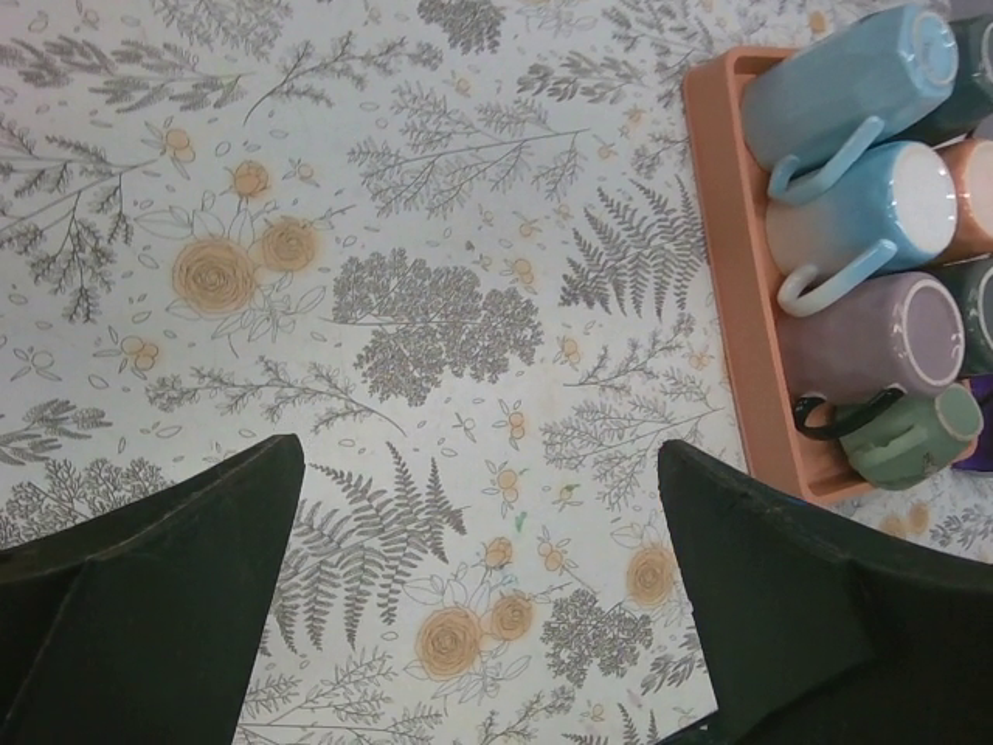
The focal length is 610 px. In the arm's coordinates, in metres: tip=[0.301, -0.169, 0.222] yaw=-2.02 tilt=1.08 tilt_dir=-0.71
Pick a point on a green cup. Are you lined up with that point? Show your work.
Green cup: at (919, 435)
Where the gripper would land if lowered straight down: (319, 458)
Offset right in the image ≈ 0.385 m
Offset up in the image ≈ 0.018 m
Image right, in the arm's axes = (cos(yaw), sin(yaw)) = (cos(-2.02), sin(-2.02)) = (-0.434, -0.901)
Image up, in the arm's axes = (-sin(yaw), cos(yaw)) = (0.901, -0.434)
Move = offset right · image right + offset up · image up = 0.385 · (-0.434, -0.901) + 0.018 · (0.901, -0.434) = (-0.151, -0.355) m
New position = tip + move = (0.301, -0.169) + (-0.151, -0.355) = (0.150, -0.524) m
Length of the move = √((-0.151)² + (-0.355)²) = 0.386 m
Lined up (within 0.02 m)? 0.386 ≥ 0.02, so no
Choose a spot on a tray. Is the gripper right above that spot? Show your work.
Tray: at (809, 469)
Where the gripper would land if lowered straight down: (319, 458)
Offset right in the image ≈ 0.361 m
Offset up in the image ≈ -0.005 m
Image right, in the arm's axes = (cos(yaw), sin(yaw)) = (cos(-2.02), sin(-2.02)) = (-0.434, -0.901)
Image up, in the arm's axes = (-sin(yaw), cos(yaw)) = (0.901, -0.434)
Move = offset right · image right + offset up · image up = 0.361 · (-0.434, -0.901) + (-0.005) · (0.901, -0.434) = (-0.161, -0.323) m
New position = tip + move = (0.301, -0.169) + (-0.161, -0.323) = (0.140, -0.492) m
Length of the move = √((-0.161)² + (-0.323)²) = 0.361 m
Lined up (within 0.02 m)? 0.361 ≥ 0.02, so no
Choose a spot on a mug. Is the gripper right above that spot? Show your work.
Mug: at (854, 89)
Where the gripper would land if lowered straight down: (319, 458)
Offset right in the image ≈ 0.297 m
Offset up in the image ≈ 0.233 m
Image right, in the arm's axes = (cos(yaw), sin(yaw)) = (cos(-2.02), sin(-2.02)) = (-0.434, -0.901)
Image up, in the arm's axes = (-sin(yaw), cos(yaw)) = (0.901, -0.434)
Move = offset right · image right + offset up · image up = 0.297 · (-0.434, -0.901) + 0.233 · (0.901, -0.434) = (0.081, -0.369) m
New position = tip + move = (0.301, -0.169) + (0.081, -0.369) = (0.382, -0.538) m
Length of the move = √(0.081² + (-0.369)²) = 0.378 m
Lined up (within 0.02 m)? 0.378 ≥ 0.02, so no
